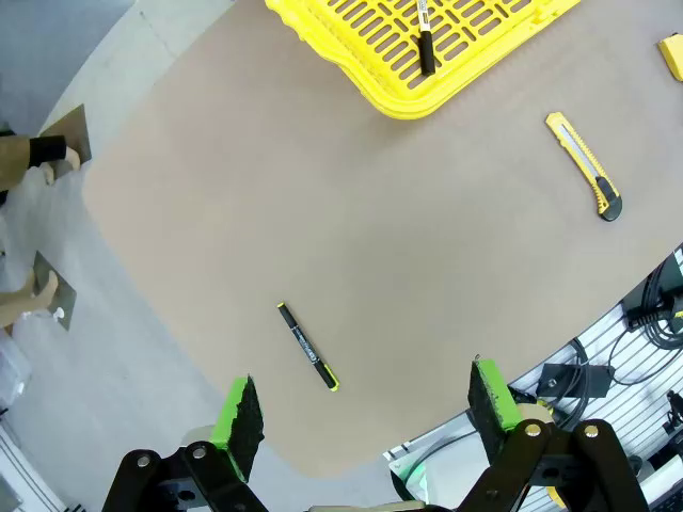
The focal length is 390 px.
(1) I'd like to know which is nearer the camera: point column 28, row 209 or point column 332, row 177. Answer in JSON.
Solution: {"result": "point column 332, row 177"}
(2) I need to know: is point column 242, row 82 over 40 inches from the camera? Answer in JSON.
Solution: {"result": false}
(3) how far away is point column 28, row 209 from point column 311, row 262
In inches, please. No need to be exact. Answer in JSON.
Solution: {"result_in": 81}
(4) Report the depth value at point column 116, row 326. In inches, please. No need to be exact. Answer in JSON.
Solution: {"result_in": 64}
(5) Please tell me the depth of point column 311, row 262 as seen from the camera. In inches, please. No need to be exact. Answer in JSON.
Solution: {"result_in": 18}
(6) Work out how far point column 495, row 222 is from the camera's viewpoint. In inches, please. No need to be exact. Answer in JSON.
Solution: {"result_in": 16}
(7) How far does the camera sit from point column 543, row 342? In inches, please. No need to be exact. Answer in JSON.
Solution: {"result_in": 17}
